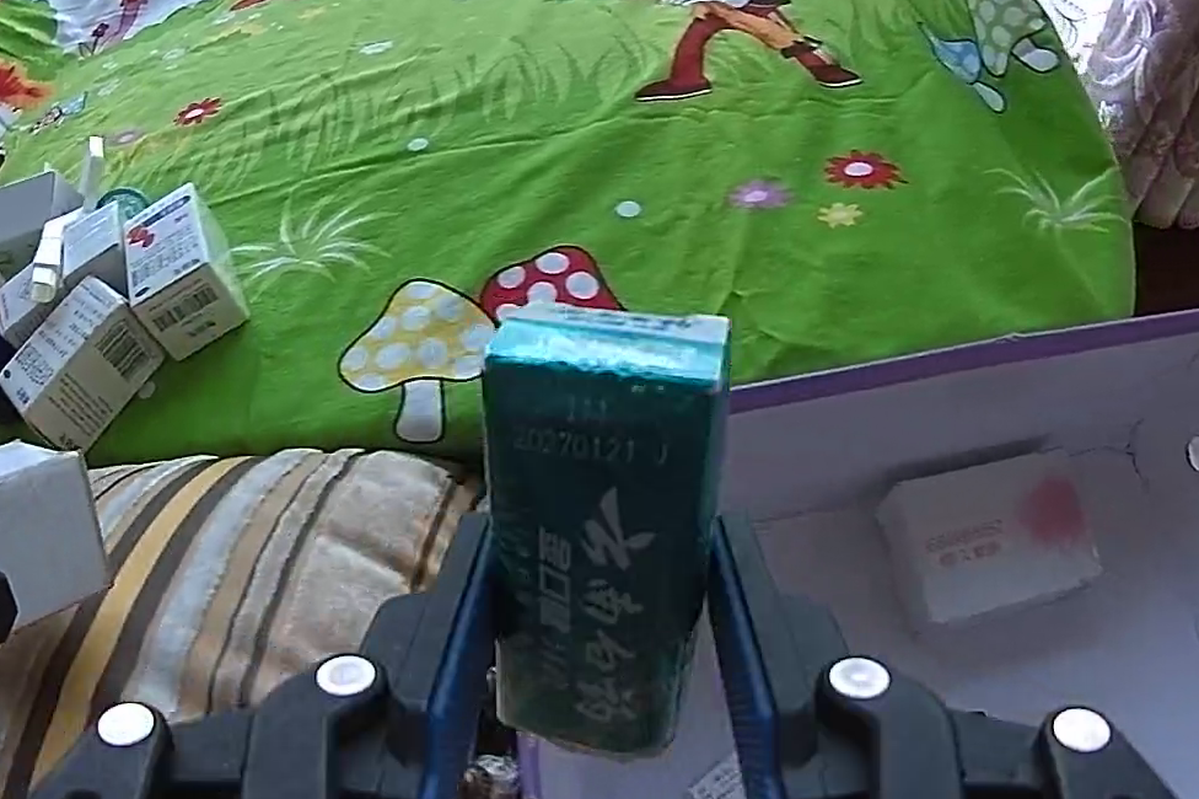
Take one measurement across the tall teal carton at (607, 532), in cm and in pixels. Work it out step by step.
Physical span ≈ 3.0 cm
Edge pixels: (492, 525), (711, 540)
Span in the image = √((711 - 492)² + (540 - 525)²) = 220 px
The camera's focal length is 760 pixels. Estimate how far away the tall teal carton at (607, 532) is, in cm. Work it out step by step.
Distance = focal length × physical span / span in the image = 760 × 3.0 / 220 = 10.4 cm
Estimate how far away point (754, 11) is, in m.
0.417
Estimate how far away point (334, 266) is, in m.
0.319
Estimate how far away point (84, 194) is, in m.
0.321
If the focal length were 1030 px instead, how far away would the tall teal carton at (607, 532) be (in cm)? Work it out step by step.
Distance = focal length × physical span / span in the image = 1030 × 3.0 / 220 = 14.0 cm
